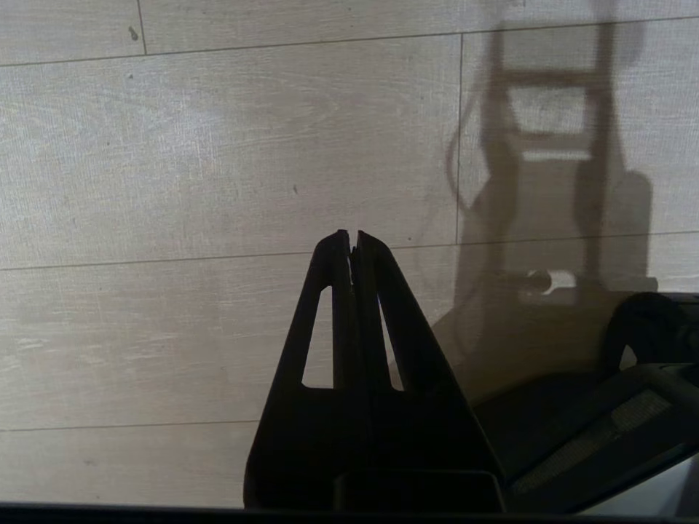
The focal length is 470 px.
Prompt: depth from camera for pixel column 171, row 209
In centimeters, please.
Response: It's roughly 45.9cm from the lens.

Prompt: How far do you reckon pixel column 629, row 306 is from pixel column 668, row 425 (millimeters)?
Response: 235mm

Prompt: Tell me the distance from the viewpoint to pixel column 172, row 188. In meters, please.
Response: The depth is 0.454m.

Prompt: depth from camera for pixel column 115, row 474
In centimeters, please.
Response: Roughly 54.6cm.

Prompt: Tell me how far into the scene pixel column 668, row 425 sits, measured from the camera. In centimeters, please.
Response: It's roughly 29.6cm from the lens.

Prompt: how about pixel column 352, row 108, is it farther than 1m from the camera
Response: no

